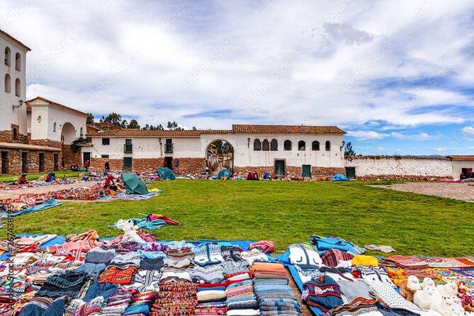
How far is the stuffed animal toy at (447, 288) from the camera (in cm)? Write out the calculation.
Edge pixels: (437, 288), (458, 288)
True size ≈ 24.3 cm
Size in pixels = 458 − 437 = 21 px
Focal length ≈ 290 px
Depth = focal length × true size ÷ size in pixels = 290 × 24.3 ÷ 21 = 335.6 cm
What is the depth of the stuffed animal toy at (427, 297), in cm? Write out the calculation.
Edge pixels: (413, 298), (438, 298)
True size ≈ 29.1 cm
Size in pixels = 438 − 413 = 25 px
Depth = focal length × true size ÷ size in pixels = 290 × 29.1 ÷ 25 = 337.6 cm
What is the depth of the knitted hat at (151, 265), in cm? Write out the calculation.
Edge pixels: (139, 264), (163, 264)
True size ≈ 36.8 cm
Size in pixels = 163 − 139 = 24 px
Depth = focal length × true size ÷ size in pixels = 290 × 36.8 ÷ 24 = 444.7 cm
